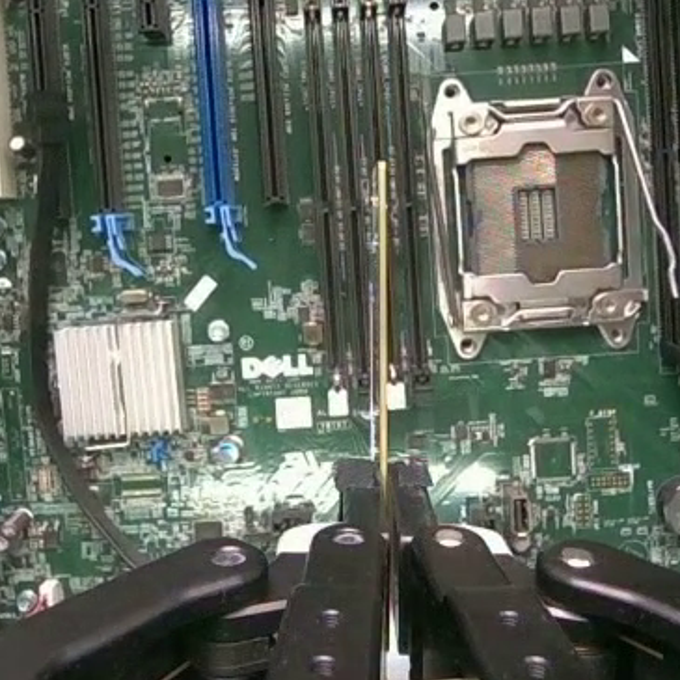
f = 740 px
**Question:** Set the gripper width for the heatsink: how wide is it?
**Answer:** 4.7 centimeters.

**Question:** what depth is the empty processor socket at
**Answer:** 27.1 centimeters.

